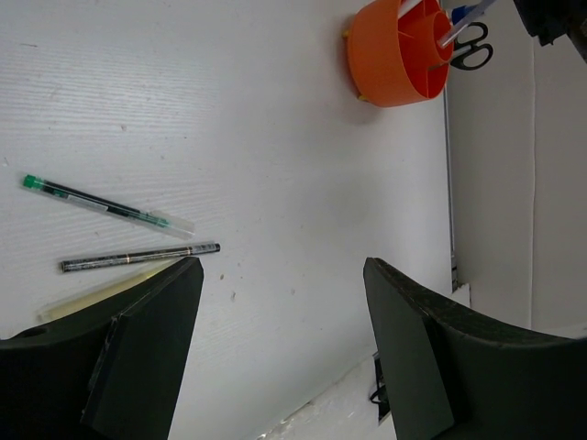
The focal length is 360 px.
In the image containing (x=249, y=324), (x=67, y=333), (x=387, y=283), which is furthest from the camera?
(x=249, y=324)

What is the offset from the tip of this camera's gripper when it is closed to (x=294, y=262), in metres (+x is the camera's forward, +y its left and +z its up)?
(0.307, -0.004, -0.031)

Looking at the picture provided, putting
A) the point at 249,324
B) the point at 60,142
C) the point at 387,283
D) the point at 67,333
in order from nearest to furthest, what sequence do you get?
the point at 67,333 < the point at 387,283 < the point at 60,142 < the point at 249,324

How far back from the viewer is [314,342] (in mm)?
488

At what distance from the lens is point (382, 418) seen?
611 millimetres

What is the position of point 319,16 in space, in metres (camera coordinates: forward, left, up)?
(0.471, -0.031, 0.277)

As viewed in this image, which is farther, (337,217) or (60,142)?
(337,217)

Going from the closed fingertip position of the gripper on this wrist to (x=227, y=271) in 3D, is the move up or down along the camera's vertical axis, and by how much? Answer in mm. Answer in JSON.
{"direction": "down", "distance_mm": 34}

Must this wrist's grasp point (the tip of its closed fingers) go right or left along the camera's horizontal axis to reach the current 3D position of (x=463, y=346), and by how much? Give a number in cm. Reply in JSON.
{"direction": "right", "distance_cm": 3.5}

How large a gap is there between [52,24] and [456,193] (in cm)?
78.0

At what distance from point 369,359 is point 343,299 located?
0.413ft

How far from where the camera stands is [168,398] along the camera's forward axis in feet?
0.36

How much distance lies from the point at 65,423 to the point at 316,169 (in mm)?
433

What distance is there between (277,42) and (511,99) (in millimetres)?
539

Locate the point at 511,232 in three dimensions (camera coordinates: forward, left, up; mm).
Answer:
(757, -458, -15)

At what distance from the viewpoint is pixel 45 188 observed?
0.27m

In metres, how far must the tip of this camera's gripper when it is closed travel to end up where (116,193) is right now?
0.22

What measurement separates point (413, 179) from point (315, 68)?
0.962ft

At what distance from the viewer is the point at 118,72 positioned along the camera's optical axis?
11.96 inches

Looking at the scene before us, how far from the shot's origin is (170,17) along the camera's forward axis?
332 millimetres

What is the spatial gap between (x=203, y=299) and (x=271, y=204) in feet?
0.44

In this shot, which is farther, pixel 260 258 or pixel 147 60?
pixel 260 258

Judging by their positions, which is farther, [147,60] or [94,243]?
[147,60]

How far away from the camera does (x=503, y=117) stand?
0.73 m

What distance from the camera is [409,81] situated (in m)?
0.45

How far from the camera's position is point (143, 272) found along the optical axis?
325 millimetres

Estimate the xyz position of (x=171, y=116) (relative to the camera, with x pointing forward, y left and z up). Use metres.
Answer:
(0.338, 0.118, 0.103)
